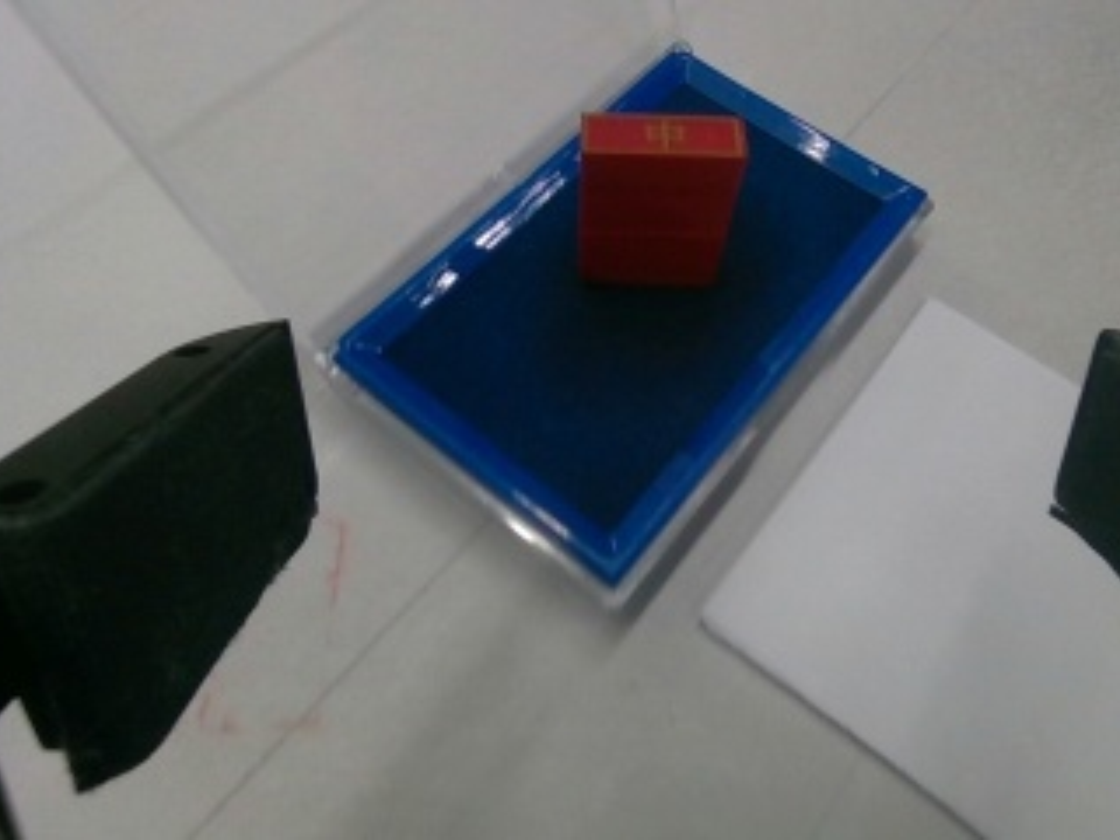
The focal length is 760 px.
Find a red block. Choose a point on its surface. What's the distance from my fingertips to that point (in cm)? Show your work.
Where the fingertips would meet: at (667, 387), depth ≈ 10.8 cm
Red block: at (663, 197), depth ≈ 15.7 cm
Forward = object depth − fingertip depth = 15.7 − 10.8 = 4.9 cm
Right of the fingertips ≈ 0.1 cm
Down from the fingertips ≈ -4.1 cm
Total distance = √(forward² + right² + down²) = √(4.9² + 0.1² + (-4.1)²) = 6.4 cm
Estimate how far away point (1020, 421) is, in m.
0.19
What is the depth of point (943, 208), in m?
0.22
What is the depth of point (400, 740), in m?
0.15
